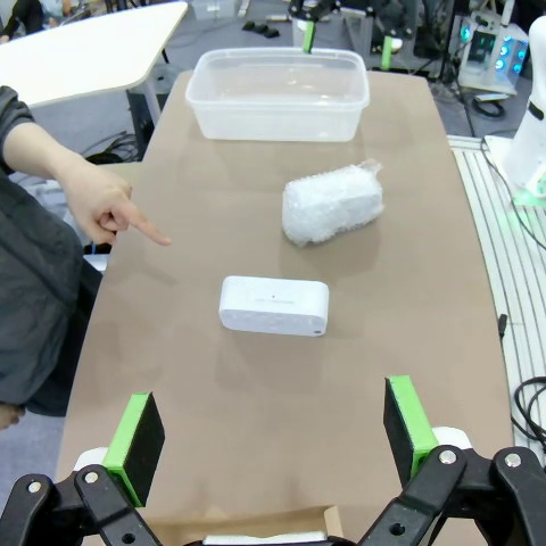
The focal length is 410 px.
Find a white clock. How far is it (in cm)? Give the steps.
Position in the image: (274, 305)
Opposite edges: (220, 302), (328, 309)
Apparent span = sqrt((328 - 220)**2 + (309 - 302)**2) = 108 px
True span ~ 13.1 cm
Distance from the camera = focal length * true span / apparent span = 410 * 13.1 / 108 = 49.7 cm
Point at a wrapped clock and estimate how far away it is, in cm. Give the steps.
Position in the image: (332, 205)
Opposite edges: (282, 218), (382, 190)
Apparent span = sqrt((382 - 282)**2 + (218 - 190)**2) = 104 px
True span ~ 15.4 cm
Distance from the camera = focal length * true span / apparent span = 410 * 15.4 / 104 = 60.7 cm
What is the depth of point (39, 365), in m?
0.625
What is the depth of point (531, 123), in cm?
73.0
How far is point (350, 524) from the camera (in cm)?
41.8
